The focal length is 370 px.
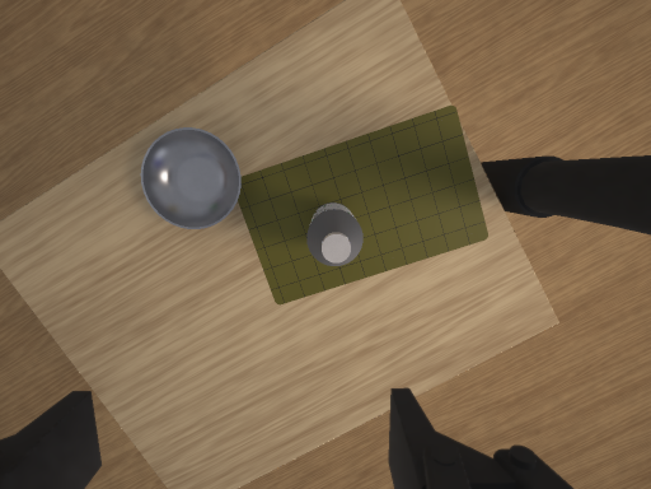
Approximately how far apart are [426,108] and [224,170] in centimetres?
31.1

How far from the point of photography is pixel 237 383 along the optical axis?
61.8cm

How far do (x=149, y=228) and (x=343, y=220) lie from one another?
0.334 metres

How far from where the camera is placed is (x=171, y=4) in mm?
1247

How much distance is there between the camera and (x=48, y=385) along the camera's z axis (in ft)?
4.930

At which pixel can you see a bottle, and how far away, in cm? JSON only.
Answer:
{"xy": [335, 242], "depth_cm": 37.1}

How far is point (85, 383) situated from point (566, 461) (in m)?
2.032

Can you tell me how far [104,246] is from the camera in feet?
1.890

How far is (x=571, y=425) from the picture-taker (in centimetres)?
152.9

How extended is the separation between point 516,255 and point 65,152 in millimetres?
1500

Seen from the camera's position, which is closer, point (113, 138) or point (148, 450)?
point (148, 450)

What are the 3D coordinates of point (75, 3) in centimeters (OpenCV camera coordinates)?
(-84.8, -81.7, 124.7)

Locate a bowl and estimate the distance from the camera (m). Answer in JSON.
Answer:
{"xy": [191, 178], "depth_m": 0.552}

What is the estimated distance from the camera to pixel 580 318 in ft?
4.740

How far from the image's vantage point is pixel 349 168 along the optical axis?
0.552 meters

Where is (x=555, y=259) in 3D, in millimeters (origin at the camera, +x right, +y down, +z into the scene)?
(875, 56, 1402)

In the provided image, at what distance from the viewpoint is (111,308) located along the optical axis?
1.950 feet

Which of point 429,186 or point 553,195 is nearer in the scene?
point 553,195
